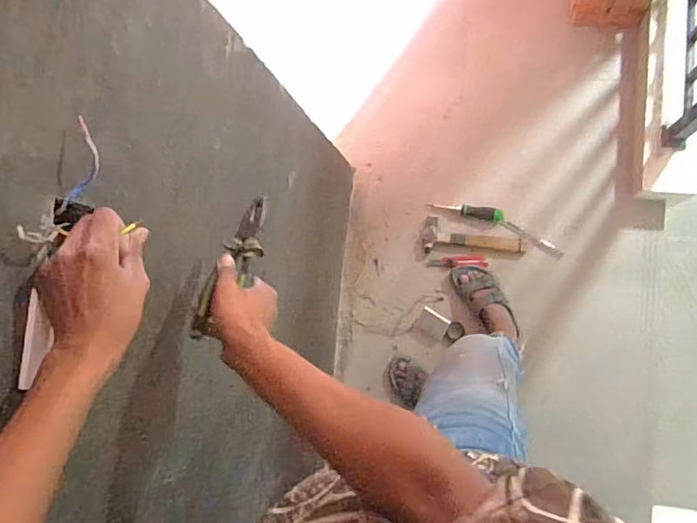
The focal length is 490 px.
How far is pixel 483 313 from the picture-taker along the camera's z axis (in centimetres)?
136.7

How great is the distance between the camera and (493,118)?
1.44 m

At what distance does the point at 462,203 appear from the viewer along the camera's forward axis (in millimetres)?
1449

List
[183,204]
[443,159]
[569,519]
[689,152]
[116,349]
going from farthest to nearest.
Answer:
[443,159]
[689,152]
[183,204]
[116,349]
[569,519]

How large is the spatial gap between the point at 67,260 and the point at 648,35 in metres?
1.49

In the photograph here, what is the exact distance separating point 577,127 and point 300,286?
3.045 ft

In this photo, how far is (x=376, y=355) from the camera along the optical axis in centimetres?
148.0

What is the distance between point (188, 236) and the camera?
2.212 feet

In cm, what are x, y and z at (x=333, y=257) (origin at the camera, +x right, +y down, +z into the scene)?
(-3.4, -1.3, 130.9)

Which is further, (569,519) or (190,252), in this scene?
(190,252)

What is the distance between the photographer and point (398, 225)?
1489 mm

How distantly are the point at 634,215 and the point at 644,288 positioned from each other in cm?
23.3

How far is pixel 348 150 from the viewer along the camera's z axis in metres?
1.52

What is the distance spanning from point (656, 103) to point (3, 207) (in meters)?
1.44

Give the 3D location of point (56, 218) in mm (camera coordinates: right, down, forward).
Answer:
(-261, -39, 480)

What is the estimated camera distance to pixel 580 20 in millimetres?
1367

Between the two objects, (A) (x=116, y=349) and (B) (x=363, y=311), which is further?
(B) (x=363, y=311)

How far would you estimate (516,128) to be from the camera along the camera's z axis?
142.7 cm

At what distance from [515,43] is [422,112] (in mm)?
352

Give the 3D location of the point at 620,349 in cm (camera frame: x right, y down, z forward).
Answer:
(81.2, 26.3, 138.5)

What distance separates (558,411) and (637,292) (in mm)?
430

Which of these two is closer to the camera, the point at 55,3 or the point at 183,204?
the point at 55,3

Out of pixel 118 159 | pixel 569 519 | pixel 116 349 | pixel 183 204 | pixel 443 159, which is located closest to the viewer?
pixel 569 519
